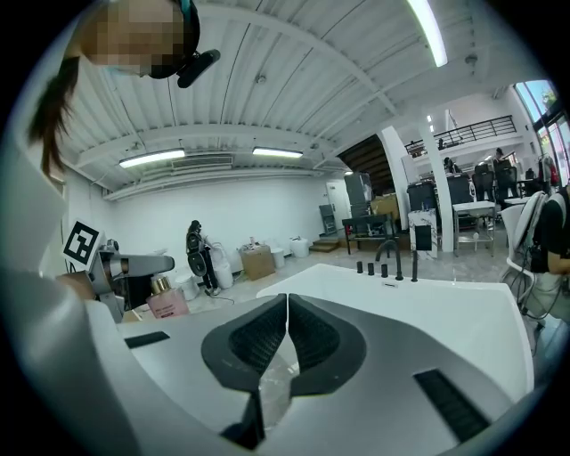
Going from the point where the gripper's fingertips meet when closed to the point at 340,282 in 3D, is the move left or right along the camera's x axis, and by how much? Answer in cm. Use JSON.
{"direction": "right", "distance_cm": 48.7}

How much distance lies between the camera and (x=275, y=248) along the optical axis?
3.898 meters

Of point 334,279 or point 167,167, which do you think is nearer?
point 334,279

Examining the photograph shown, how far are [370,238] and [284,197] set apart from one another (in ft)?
9.032

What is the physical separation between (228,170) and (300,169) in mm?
2247

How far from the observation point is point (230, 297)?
2.187 m

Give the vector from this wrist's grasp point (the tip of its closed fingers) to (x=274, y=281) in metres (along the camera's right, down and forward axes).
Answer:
(-0.226, 1.041, 2.454)

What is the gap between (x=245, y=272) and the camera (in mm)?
3357

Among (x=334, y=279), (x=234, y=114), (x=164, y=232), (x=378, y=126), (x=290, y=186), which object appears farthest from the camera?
(x=290, y=186)

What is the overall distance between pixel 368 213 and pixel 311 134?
227.6cm

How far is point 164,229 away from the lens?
8.322 ft

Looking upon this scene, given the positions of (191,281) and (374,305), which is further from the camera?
(191,281)

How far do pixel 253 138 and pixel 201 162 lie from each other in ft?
3.941

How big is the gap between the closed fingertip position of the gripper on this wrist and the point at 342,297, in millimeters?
1220

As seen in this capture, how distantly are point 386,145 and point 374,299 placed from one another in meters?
3.256

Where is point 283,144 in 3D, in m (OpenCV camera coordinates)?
(-0.066, -1.999, 2.925)

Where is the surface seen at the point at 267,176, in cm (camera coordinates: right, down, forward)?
(-56.4, -152.4, 384.9)

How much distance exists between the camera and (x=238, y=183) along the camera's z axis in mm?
3524

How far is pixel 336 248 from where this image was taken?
12.420 feet

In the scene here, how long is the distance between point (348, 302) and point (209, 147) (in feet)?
11.098

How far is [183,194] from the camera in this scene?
110.32 inches

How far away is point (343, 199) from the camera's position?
5627 mm

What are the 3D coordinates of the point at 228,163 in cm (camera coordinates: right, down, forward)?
(-130.1, -143.9, 269.6)

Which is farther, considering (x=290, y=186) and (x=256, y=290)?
(x=290, y=186)

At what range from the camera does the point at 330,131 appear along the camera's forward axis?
2.644m

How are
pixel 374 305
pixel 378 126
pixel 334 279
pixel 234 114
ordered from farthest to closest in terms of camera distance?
pixel 378 126
pixel 234 114
pixel 334 279
pixel 374 305

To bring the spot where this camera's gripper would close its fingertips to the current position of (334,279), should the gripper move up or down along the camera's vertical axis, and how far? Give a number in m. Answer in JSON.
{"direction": "down", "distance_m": 0.426}
